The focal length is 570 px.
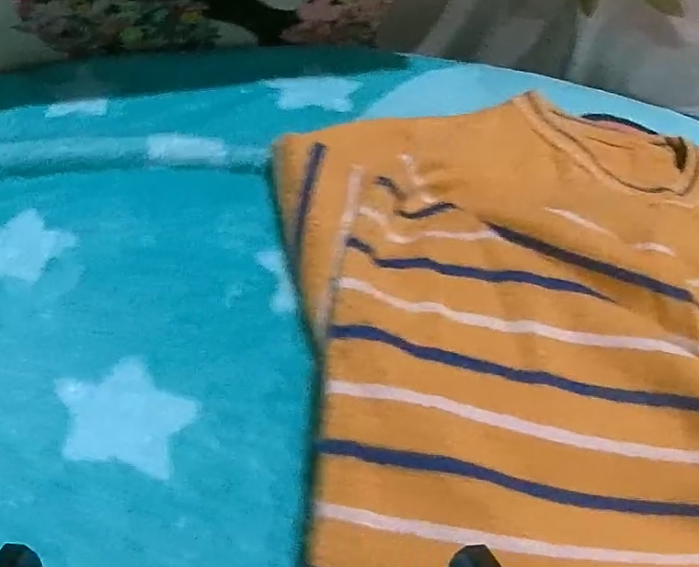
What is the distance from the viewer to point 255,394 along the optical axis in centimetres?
21.1

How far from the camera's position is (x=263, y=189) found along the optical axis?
0.913ft

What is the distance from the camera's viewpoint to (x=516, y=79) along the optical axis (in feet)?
1.256

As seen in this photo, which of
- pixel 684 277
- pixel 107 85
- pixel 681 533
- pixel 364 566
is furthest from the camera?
pixel 107 85

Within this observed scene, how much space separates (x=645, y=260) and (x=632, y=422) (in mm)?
77

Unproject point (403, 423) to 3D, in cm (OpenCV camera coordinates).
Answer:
(1.7, 4.3, 17.2)

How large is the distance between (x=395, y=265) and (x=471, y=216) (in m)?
0.048

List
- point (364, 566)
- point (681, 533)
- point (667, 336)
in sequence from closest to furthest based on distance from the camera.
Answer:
point (364, 566), point (681, 533), point (667, 336)

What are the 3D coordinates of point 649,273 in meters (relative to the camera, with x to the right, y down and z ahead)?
(0.133, -0.010, 0.225)

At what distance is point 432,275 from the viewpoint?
215mm

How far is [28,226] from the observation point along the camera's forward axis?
0.251m

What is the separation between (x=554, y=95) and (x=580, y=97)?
0.079 feet

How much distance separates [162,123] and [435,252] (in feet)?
0.598

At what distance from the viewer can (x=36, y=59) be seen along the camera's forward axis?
32.6 cm

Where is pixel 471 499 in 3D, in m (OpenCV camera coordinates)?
(0.040, 0.065, 0.163)

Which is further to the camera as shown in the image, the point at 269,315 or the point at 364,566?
the point at 269,315

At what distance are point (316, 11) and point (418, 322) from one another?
0.234 meters

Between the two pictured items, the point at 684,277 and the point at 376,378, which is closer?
the point at 376,378

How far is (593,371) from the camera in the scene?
0.195 meters

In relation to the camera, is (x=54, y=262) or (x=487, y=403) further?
(x=54, y=262)

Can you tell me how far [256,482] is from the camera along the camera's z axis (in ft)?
0.620

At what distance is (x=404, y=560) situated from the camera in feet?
0.502

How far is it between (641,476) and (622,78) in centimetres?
34.6
